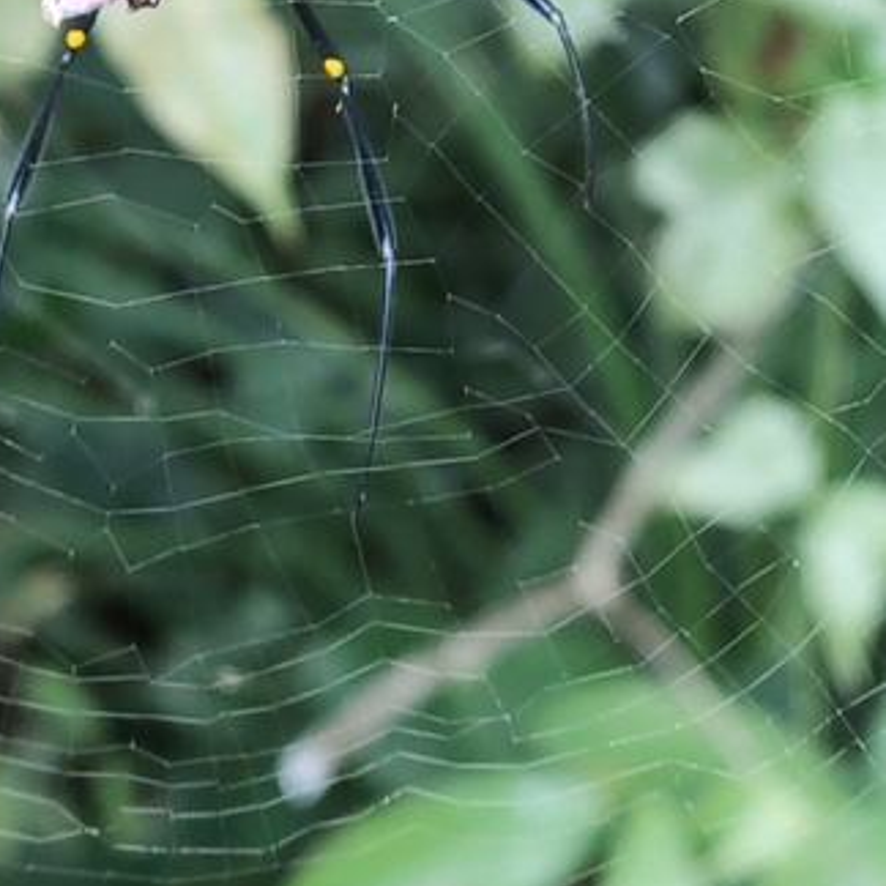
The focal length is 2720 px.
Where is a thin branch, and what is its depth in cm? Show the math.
Location: (553, 605)
Opposite edges: (307, 802), (750, 359)
Span in the image = sqrt((750 - 307)^2 + (802 - 359)^2) = 626 px
True span ≈ 9.1 cm
Depth = focal length * true span / span in the image = 2720 * 9.1 / 626 = 39.5 cm
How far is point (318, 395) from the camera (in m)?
0.439
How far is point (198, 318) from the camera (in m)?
0.442
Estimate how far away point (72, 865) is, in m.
0.477
